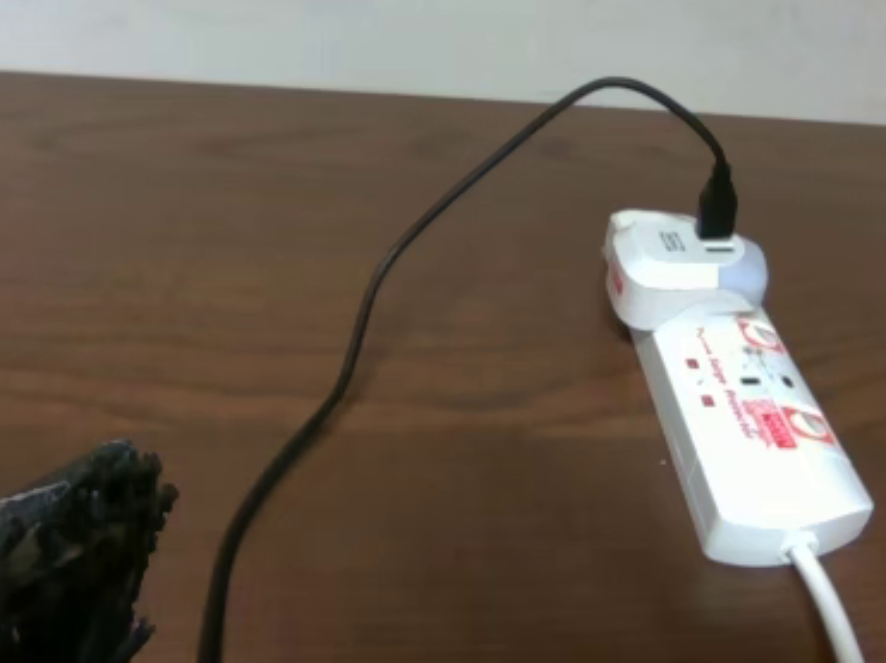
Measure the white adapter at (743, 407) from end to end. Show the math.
Real span ≈ 15.0 cm
Endpoints: (672, 216), (795, 546)
Span in the image = sqrt((795 - 672)^2 + (546 - 216)^2) = 352 px
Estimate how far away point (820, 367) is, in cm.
37.7
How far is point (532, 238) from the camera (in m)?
0.450
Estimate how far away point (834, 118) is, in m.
0.657
